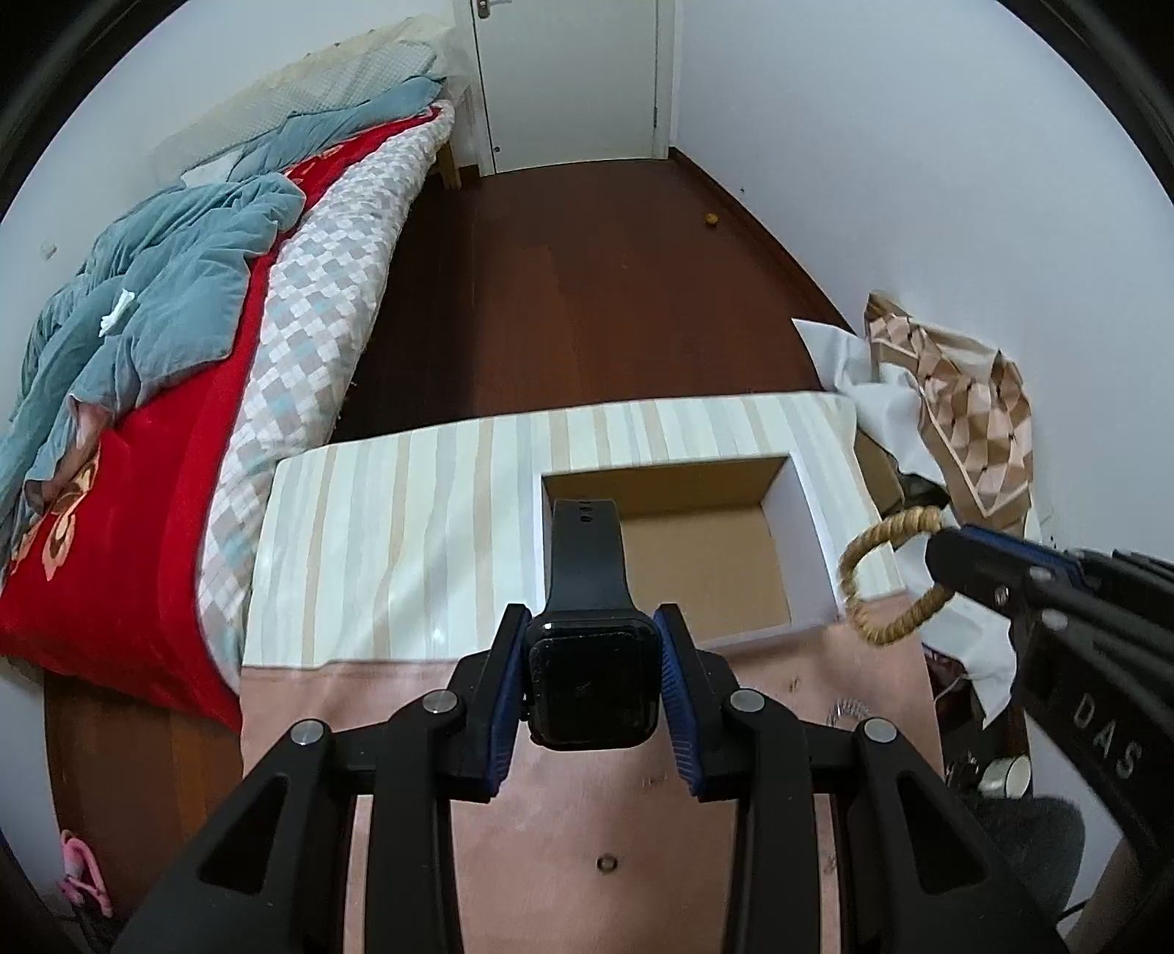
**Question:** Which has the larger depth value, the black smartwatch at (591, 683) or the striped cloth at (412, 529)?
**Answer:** My answer is the striped cloth.

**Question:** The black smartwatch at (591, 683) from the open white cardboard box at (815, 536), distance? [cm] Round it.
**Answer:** Approximately 22 cm.

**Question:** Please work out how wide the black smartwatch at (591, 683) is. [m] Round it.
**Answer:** About 0.03 m, judging by the image.

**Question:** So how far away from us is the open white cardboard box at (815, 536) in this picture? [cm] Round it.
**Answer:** That's 26 cm.

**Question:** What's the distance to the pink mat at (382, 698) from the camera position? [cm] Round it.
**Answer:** Somewhere near 28 cm.

